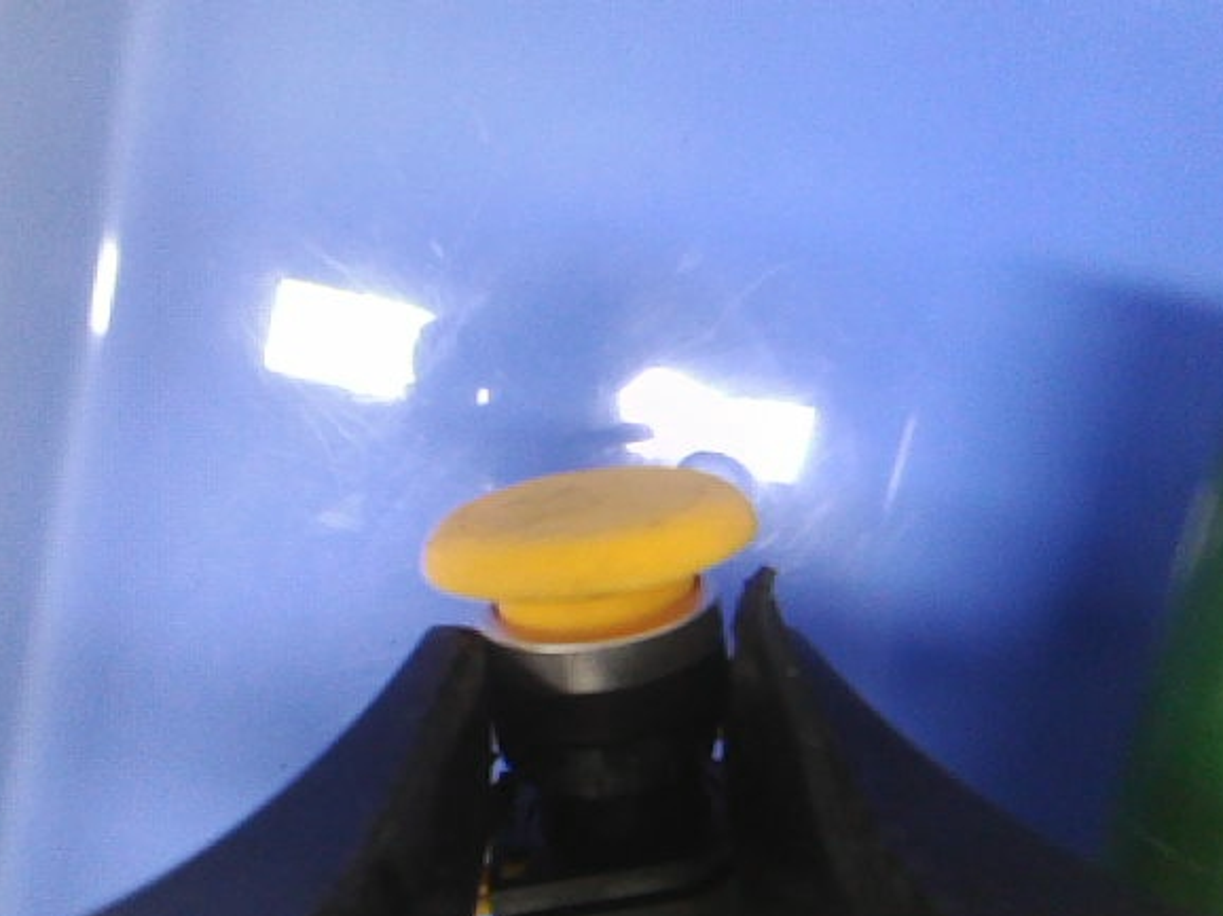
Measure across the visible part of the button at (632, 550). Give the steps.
True size ≈ 3.7 cm
Edge pixels: (427, 576), (755, 536)
Size in pixels = √((755 - 427)² + (576 - 536)²) = 330 px
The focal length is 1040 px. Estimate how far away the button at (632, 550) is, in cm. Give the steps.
Depth = focal length · true size / size in pixels = 1040 · 3.7 / 330 = 11.7 cm
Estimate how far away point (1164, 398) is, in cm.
17.5
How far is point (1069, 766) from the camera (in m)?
0.19
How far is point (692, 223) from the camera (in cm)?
17.6
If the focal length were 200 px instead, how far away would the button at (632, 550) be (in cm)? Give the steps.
Depth = focal length · true size / size in pixels = 200 · 3.7 / 330 = 2.2 cm
